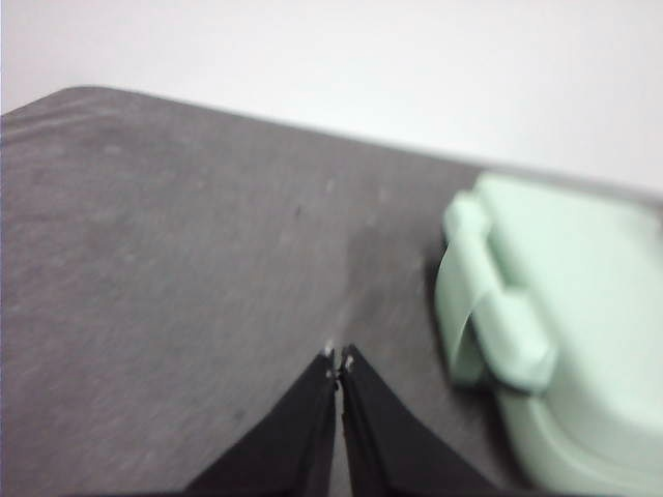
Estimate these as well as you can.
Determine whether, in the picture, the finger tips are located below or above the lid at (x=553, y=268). Below
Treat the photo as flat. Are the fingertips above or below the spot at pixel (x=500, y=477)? Above
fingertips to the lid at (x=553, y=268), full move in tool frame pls 129 mm right, 40 mm down, 159 mm forward
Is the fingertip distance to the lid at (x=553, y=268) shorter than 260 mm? Yep
